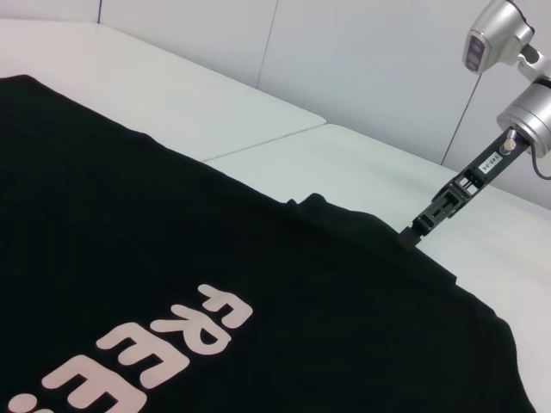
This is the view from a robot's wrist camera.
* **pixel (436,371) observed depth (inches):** 14
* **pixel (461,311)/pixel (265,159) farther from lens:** pixel (265,159)
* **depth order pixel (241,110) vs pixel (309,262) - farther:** pixel (241,110)
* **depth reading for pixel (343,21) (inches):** 34
